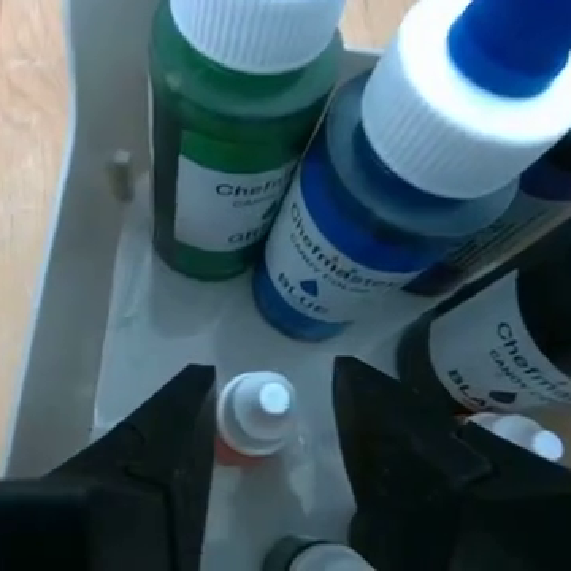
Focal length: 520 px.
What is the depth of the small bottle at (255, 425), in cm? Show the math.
Actual span ≈ 1.9 cm
Edge pixels: (255, 371), (255, 456)
Span in pixels = 456 - 371 = 85 px
Depth = focal length * actual span / span in pixels = 520 * 1.9 / 85 = 11.6 cm
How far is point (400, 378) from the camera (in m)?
0.149
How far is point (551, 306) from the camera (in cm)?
8.9
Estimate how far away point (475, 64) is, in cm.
6.5
